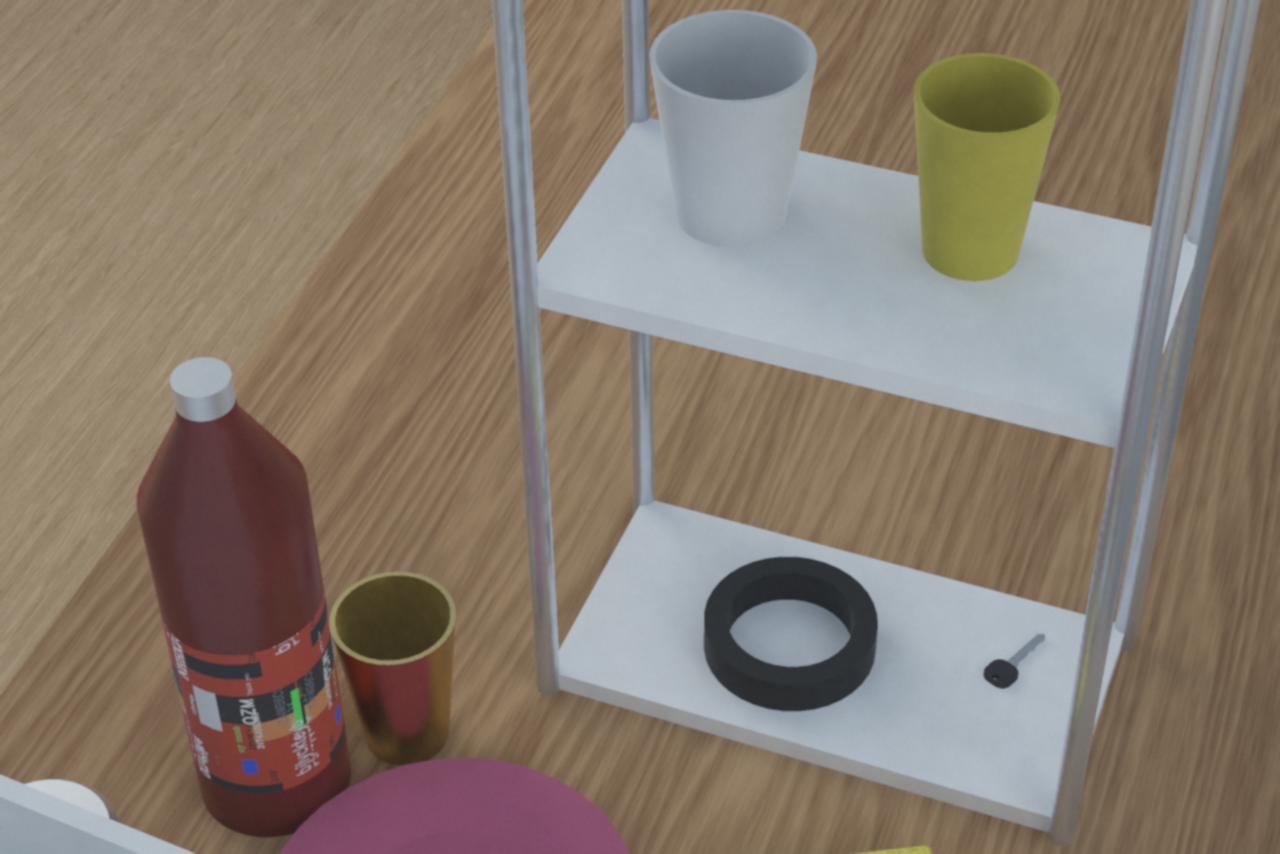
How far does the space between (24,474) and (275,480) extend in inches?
63.07

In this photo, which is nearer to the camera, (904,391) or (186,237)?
(904,391)

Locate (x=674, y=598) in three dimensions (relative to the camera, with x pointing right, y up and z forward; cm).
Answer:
(2.1, -10.6, 144.2)

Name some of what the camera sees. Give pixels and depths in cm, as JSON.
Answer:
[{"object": "cup", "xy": [403, 688], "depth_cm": 130.7}]

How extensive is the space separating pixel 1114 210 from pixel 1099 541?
2.103ft

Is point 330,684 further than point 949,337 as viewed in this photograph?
Yes

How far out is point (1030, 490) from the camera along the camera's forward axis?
5.011 ft

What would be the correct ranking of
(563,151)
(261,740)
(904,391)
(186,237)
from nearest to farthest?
1. (904,391)
2. (261,740)
3. (563,151)
4. (186,237)

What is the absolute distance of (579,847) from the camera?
4.284 ft

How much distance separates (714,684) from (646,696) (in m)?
0.042

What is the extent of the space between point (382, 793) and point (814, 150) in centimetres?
69.6

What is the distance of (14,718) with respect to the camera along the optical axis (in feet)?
4.578

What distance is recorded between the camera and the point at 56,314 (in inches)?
114.36

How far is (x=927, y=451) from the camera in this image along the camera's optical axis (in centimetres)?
155.6

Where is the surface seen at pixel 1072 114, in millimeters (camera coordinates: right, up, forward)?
(341, 247, 1838)

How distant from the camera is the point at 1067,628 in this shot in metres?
1.419

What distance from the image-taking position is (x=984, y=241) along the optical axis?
1171 millimetres

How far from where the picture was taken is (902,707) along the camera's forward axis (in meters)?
1.375
